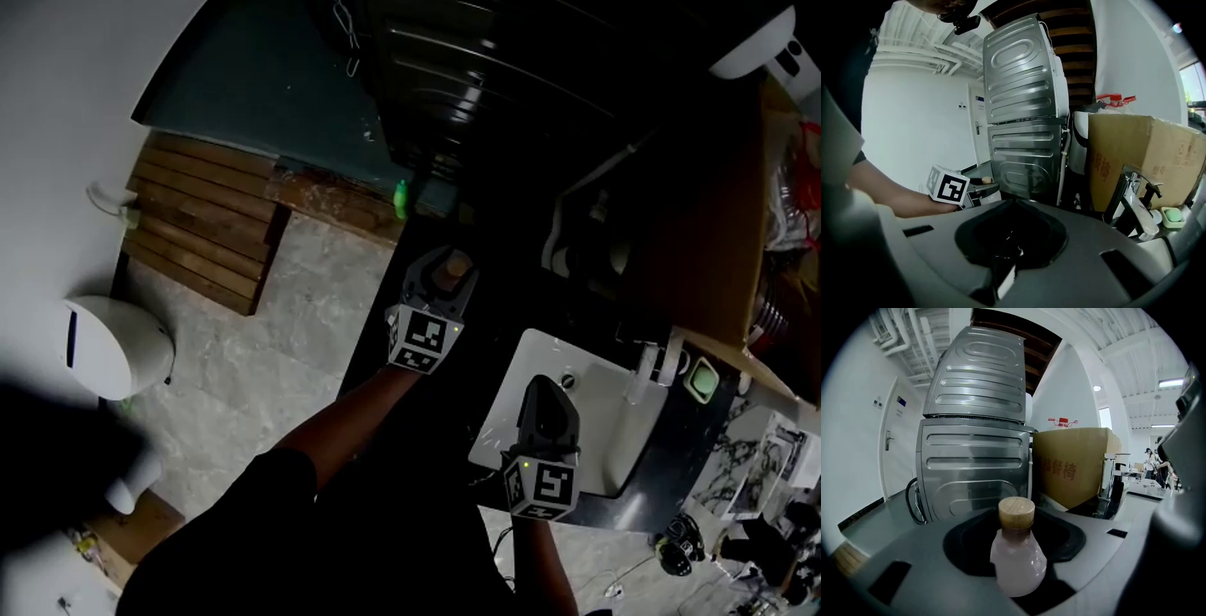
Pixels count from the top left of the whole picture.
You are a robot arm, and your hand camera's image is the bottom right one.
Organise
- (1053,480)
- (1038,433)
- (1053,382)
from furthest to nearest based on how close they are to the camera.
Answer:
1. (1053,382)
2. (1038,433)
3. (1053,480)

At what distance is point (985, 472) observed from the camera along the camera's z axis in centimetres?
36.9

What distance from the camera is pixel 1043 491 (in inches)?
25.58

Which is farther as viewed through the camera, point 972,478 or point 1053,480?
point 1053,480

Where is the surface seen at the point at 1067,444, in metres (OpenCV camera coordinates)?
(0.292, -0.101, 0.453)

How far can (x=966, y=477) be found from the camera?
1.122 ft

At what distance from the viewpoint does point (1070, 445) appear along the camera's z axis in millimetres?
437

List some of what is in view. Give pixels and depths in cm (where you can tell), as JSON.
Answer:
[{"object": "cardboard box", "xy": [1073, 466], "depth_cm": 42.1}, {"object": "bottle", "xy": [1018, 561]}]

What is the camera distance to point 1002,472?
399 mm

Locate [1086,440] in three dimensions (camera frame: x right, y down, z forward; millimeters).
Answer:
(343, -104, 358)

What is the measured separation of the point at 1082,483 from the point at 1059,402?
1248 mm

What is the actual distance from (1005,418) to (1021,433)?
0.106 meters

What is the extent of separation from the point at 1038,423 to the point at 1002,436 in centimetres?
142.4

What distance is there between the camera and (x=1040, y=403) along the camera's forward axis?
1467 mm

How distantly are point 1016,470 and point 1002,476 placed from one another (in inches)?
2.90

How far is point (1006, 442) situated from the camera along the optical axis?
0.397 metres

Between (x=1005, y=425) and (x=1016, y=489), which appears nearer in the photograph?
(x=1005, y=425)

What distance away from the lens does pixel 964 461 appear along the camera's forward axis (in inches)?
13.16
